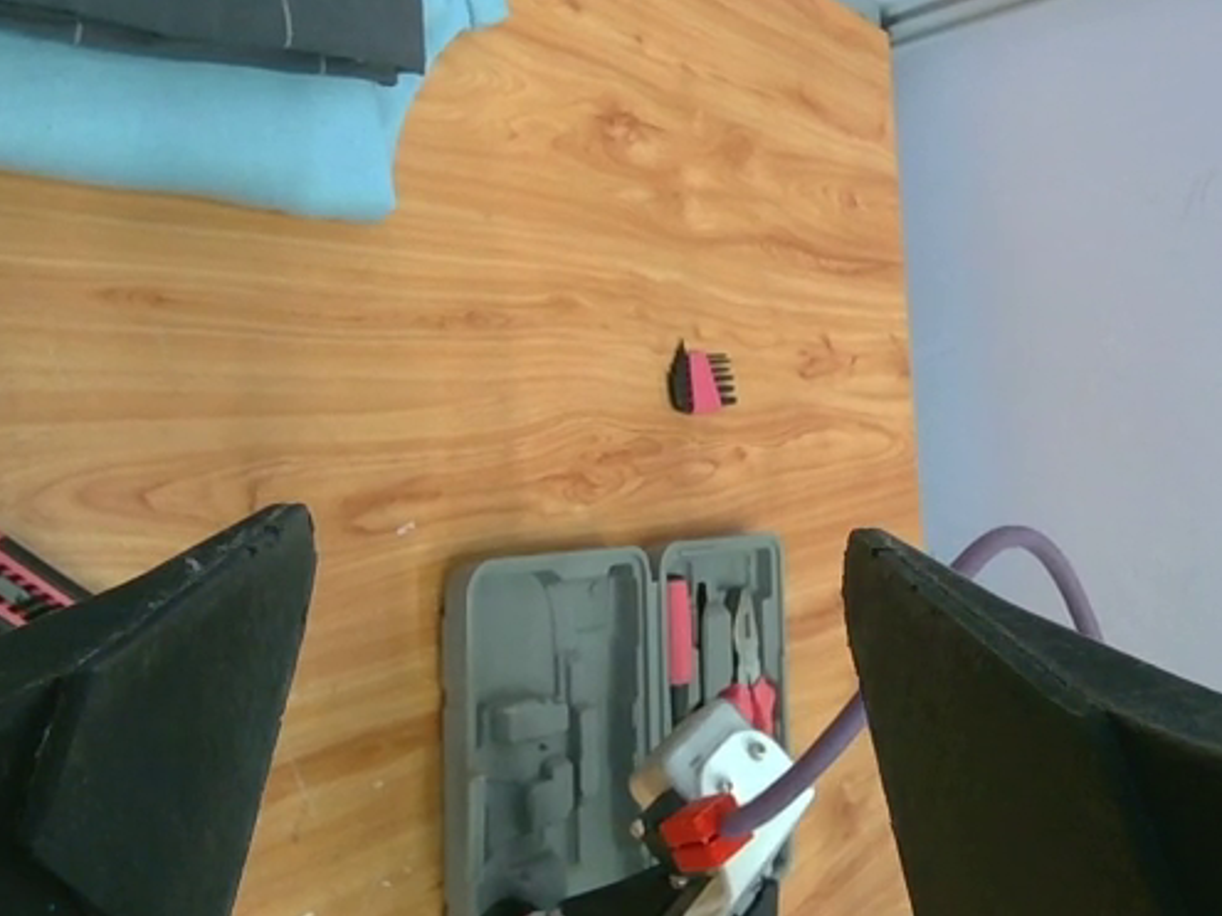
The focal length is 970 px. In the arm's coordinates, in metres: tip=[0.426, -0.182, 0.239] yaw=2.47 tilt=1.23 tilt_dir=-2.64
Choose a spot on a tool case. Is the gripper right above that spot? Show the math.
Tool case: pixel (554, 640)
Where the gripper would land: (49, 553)
Gap right in the image ≈ 0.228 m
Gap up in the image ≈ -0.031 m
Image right, in the arm's axes = (cos(yaw), sin(yaw)) = (cos(2.47), sin(2.47)) = (-0.783, 0.622)
Image up, in the arm's axes = (-sin(yaw), cos(yaw)) = (-0.622, -0.783)
Move = gap right · image right + gap up · image up = 0.228 · (-0.783, 0.622) + (-0.031) · (-0.622, -0.783) = (-0.159, 0.166) m
Goal = tip + move = (0.426, -0.182) + (-0.159, 0.166) = (0.267, -0.016) m
Distance to move = √((-0.159)² + 0.166²) = 0.230 m
Lined up (within 0.02 m)? 0.230 ≥ 0.02, so no
